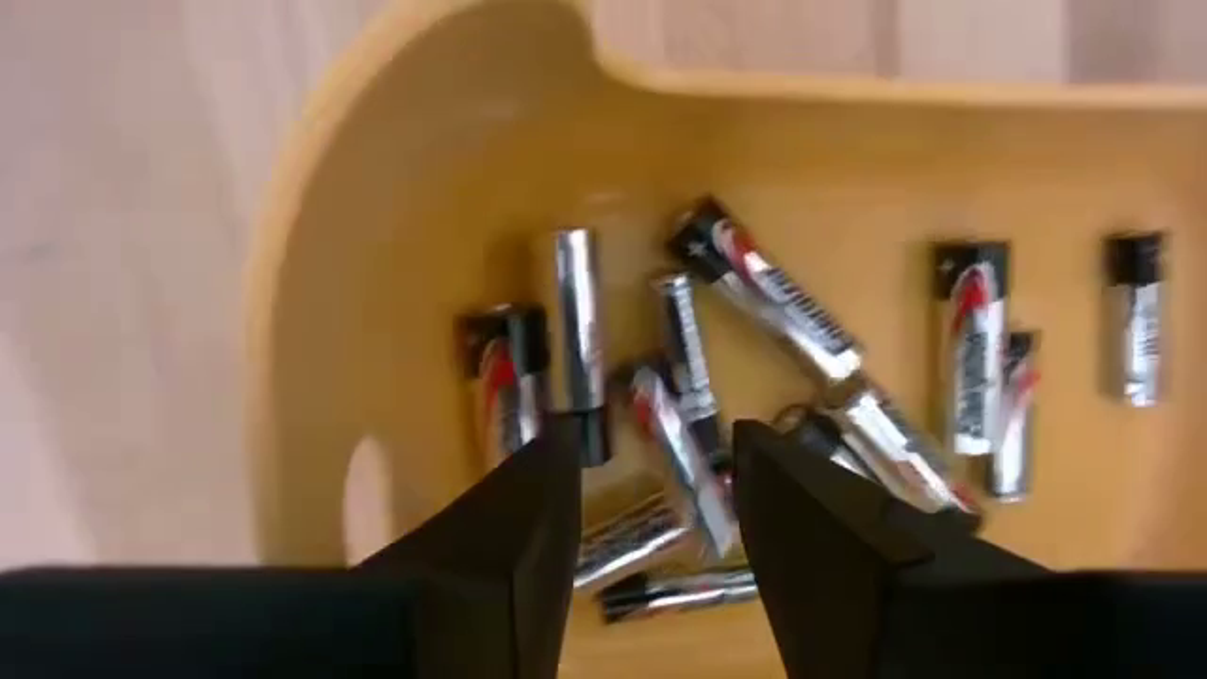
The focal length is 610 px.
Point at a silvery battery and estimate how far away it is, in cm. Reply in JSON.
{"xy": [1008, 483], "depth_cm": 14.9}
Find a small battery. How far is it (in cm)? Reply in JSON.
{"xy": [504, 338], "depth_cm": 12.4}
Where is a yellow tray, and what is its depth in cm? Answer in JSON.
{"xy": [908, 170], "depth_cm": 14.0}
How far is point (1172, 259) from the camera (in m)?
0.156
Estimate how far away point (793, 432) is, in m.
0.140
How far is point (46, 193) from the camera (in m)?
0.114
